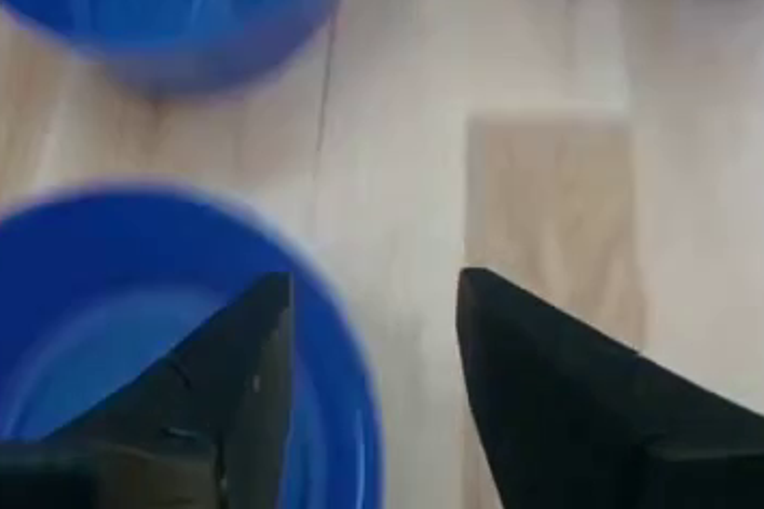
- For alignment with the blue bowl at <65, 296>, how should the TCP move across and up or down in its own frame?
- 8.0 cm to the left, 4.0 cm down
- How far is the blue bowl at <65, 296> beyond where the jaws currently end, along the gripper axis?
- 7.4 cm
